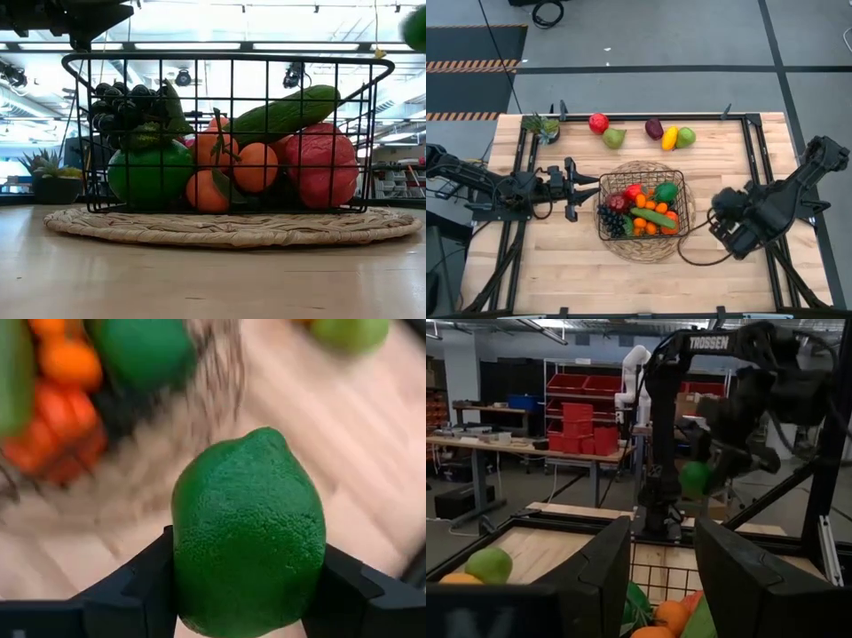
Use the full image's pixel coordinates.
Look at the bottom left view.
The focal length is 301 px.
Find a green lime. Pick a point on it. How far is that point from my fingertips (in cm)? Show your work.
Where the fingertips would meet: at (239, 536), depth ≈ 10.9 cm
Green lime: at (249, 535), depth ≈ 7.3 cm
Ahead = object depth − fingertip depth = 7.3 − 10.9 = -3.6 cm
Right of the fingertips ≈ -0.1 cm
Down from the fingertips ≈ -0.6 cm
Total distance = √(ahead² + right² + down²) = √((-3.6)² + (-0.1)² + (-0.6)²) = 3.7 cm
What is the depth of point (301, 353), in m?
0.361
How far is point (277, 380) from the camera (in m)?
0.347
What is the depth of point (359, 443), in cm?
35.0
